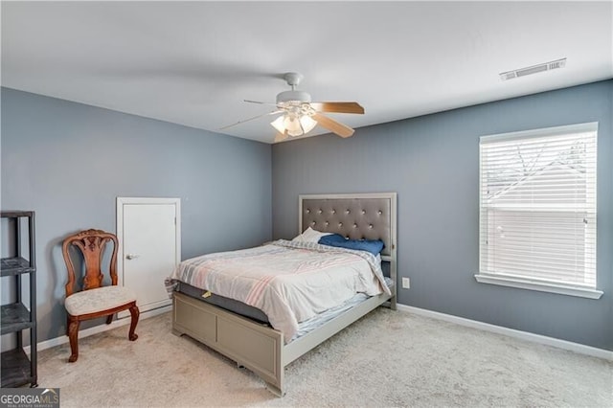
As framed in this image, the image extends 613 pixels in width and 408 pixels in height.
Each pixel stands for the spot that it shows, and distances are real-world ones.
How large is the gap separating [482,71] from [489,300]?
2.25 m

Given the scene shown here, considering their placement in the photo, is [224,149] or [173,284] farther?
[224,149]

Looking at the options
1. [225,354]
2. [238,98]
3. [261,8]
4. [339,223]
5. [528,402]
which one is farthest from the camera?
[339,223]

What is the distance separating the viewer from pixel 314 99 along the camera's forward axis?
2.93 metres

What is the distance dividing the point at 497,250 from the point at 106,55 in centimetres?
383

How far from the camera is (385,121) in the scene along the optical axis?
12.4 feet

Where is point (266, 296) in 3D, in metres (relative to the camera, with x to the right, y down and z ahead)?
(-0.29, 0.68, 2.17)

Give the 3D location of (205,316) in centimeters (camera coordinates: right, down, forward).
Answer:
(-91, 101, 266)

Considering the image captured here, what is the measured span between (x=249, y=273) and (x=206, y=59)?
1.65 m

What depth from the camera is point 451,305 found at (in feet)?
10.9

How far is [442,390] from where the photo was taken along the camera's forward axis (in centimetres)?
212

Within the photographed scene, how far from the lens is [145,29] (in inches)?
68.7

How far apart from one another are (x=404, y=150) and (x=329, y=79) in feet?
5.36

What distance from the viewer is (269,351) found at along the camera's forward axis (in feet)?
7.04

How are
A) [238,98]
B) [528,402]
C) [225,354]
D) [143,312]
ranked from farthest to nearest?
[143,312], [238,98], [225,354], [528,402]

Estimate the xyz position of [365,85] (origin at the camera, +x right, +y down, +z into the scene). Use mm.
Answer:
(521, -1047, 2615)

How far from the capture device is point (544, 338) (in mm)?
2787

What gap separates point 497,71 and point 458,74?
289mm

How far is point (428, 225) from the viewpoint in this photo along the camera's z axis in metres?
3.51

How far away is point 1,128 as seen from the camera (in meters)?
2.55

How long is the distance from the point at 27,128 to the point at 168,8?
7.02 feet

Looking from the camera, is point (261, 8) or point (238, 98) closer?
point (261, 8)

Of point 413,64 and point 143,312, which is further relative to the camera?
point 143,312
